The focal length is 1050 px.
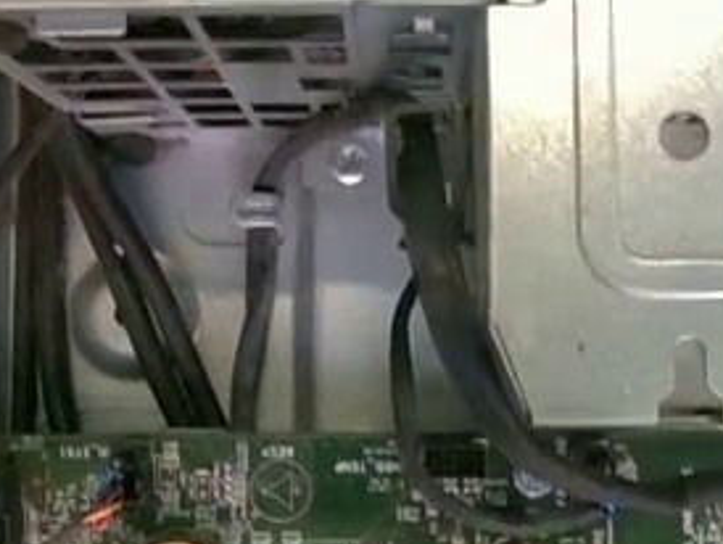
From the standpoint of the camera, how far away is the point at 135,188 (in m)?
0.230

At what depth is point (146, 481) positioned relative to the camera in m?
0.209

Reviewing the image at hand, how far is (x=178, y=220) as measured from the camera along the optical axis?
22.9cm

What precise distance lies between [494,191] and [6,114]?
0.413 feet

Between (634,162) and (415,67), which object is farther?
(415,67)

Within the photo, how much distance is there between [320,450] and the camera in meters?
0.210

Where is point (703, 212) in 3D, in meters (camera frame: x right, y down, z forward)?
(0.042, -0.007, 0.128)

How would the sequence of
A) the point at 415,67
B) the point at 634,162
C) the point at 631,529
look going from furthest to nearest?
the point at 631,529, the point at 415,67, the point at 634,162

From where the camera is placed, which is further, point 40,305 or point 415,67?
point 40,305

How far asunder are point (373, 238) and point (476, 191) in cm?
8.9

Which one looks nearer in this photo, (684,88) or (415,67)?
(684,88)

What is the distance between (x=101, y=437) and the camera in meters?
0.211

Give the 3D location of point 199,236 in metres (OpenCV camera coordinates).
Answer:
(-0.035, -0.008, 0.229)

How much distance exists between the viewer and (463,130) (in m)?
0.145

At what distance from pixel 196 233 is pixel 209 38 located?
3.33 inches

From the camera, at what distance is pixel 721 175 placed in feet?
0.421

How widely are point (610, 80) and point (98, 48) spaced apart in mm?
80

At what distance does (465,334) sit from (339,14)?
1.79 inches

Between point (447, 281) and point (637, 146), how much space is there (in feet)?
0.099

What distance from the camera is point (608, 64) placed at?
129 mm

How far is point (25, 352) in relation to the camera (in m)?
0.224

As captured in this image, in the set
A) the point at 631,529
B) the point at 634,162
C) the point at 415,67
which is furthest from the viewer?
the point at 631,529

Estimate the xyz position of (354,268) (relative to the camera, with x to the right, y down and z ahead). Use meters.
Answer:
(-0.001, -0.001, 0.225)
